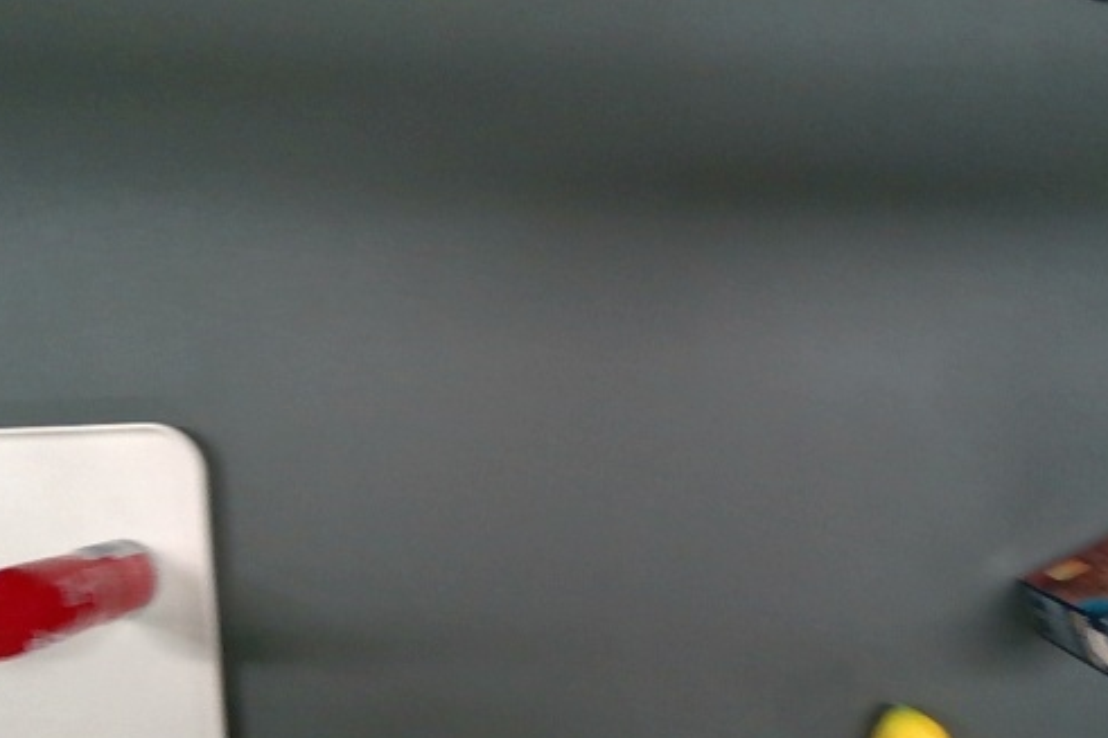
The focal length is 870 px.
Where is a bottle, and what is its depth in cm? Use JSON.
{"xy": [14, 610], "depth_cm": 46.2}
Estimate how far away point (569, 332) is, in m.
0.567
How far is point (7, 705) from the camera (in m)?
0.595
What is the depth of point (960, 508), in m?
0.569
